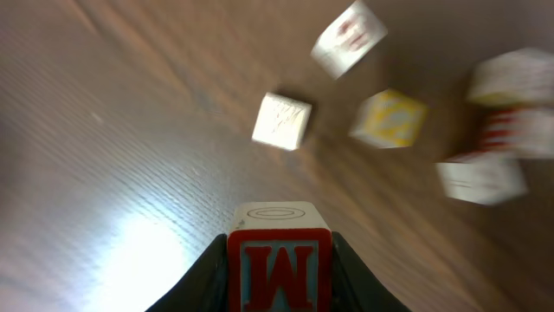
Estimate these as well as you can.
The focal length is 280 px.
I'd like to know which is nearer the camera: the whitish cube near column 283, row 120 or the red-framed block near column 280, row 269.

It looks like the red-framed block is nearer.

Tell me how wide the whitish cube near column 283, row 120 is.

It measures about 3.0 cm.

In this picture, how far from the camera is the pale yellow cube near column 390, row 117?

The camera is 17.8 cm from the pale yellow cube near column 390, row 117.

